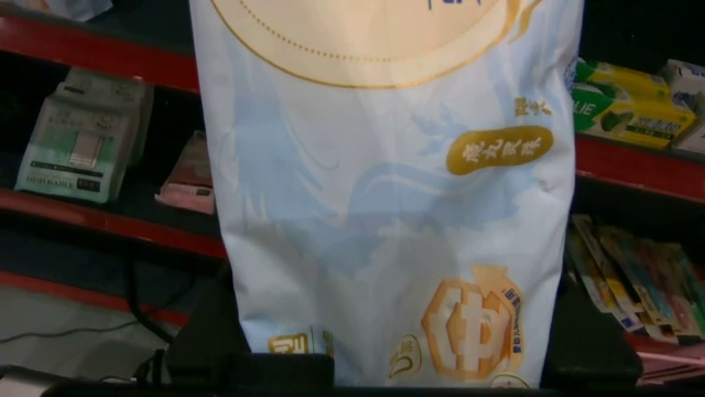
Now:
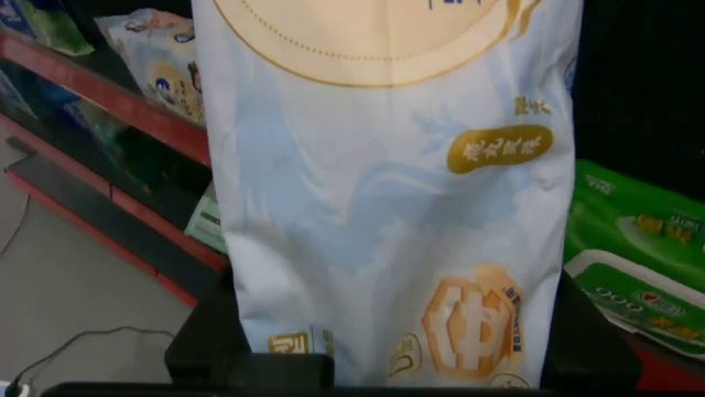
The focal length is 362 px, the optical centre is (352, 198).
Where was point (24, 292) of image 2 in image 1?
out of view
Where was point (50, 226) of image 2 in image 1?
out of view
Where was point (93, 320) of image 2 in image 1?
out of view
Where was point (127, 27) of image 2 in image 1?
out of view
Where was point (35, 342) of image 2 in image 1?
out of view
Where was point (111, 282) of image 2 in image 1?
out of view
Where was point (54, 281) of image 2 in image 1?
out of view
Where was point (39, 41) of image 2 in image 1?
out of view
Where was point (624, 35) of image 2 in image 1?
out of view
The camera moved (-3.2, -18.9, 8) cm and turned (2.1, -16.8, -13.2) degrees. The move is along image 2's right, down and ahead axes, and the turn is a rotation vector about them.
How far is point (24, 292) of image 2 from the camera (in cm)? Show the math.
In image 1: out of view, so can't triangulate
Depth by eye: about 128.1 cm
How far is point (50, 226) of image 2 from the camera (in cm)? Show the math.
In image 1: out of view, so can't triangulate
Depth by eye: about 142.6 cm
